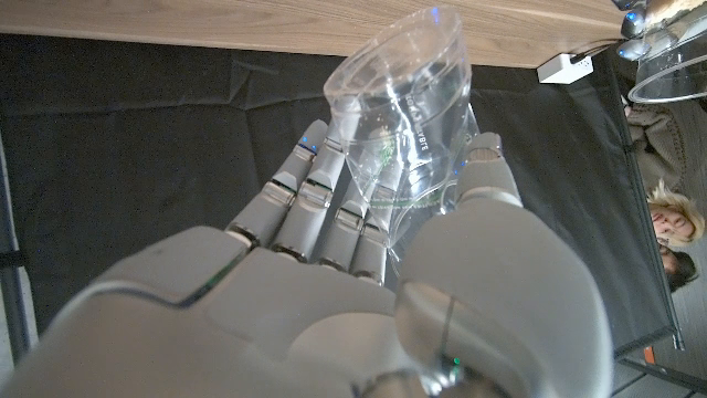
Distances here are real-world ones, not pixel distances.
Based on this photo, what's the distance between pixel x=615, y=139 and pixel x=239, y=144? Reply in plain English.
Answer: The Euclidean distance from pixel x=615, y=139 to pixel x=239, y=144 measures 1179 mm.
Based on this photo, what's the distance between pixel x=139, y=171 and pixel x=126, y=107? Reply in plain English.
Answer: Taking depth into account, pixel x=139, y=171 and pixel x=126, y=107 are 114 mm apart.
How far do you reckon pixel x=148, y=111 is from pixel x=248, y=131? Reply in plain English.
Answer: The 3D distance between pixel x=148, y=111 and pixel x=248, y=131 comes to 178 mm.
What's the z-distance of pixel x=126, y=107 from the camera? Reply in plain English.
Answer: The range from the camera to pixel x=126, y=107 is 461 mm.
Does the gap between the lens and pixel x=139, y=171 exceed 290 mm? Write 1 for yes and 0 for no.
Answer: 1
